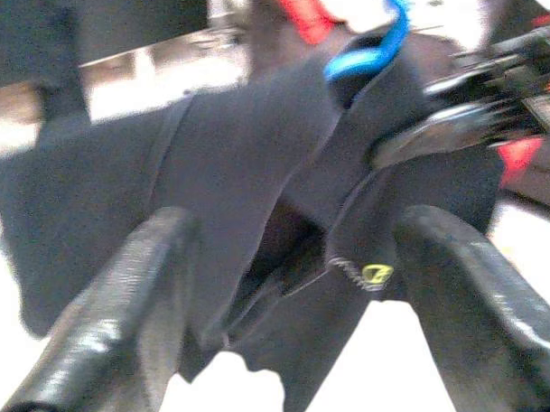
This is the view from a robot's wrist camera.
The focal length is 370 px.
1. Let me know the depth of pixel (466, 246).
74 mm
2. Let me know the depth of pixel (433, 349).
82 mm
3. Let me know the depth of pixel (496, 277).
65 mm
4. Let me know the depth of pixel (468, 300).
68 mm
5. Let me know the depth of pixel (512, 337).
57 mm
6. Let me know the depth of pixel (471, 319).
66 mm
